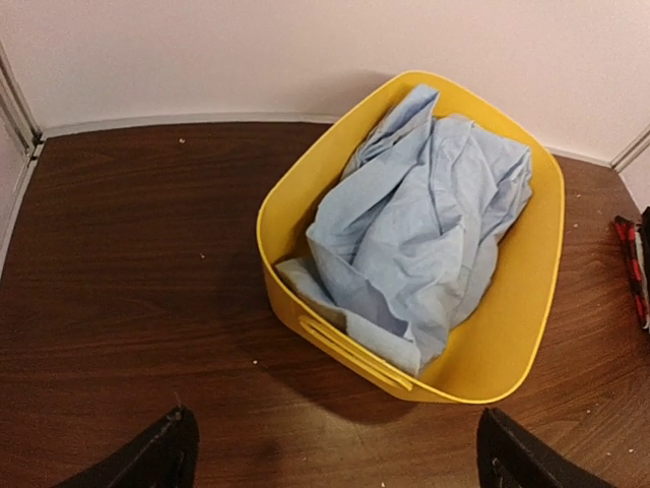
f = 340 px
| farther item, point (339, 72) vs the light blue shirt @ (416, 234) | Point (339, 72) |
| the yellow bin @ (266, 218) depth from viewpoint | 0.216 metres |
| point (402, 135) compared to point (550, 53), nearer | Point (402, 135) |
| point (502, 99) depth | 0.452 metres |
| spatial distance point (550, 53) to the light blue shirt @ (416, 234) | 0.376 metres |
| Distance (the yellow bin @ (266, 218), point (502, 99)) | 0.445 metres |
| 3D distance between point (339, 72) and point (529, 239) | 0.297 metres |
